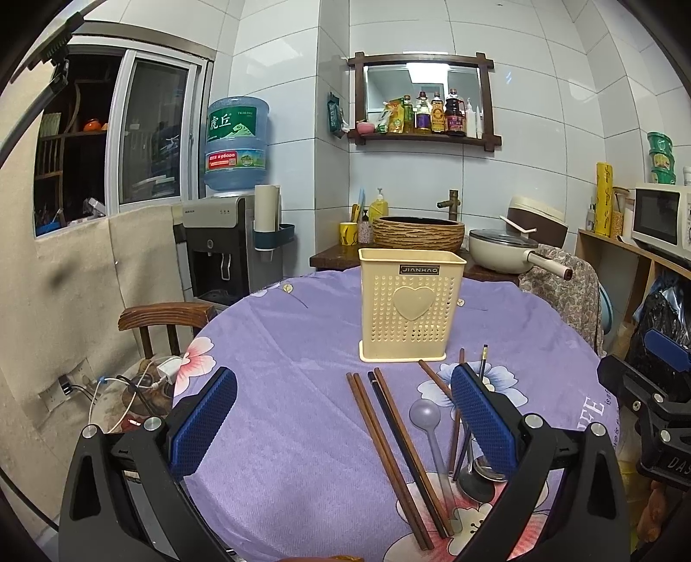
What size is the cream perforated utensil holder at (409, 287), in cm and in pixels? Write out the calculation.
Real size ~ 16.7 cm
Edge pixels: (412, 250), (412, 360)
Size in pixels = 360 - 250 = 110 px
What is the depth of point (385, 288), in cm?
33.9
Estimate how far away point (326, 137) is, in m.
1.012
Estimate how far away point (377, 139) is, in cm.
121.9
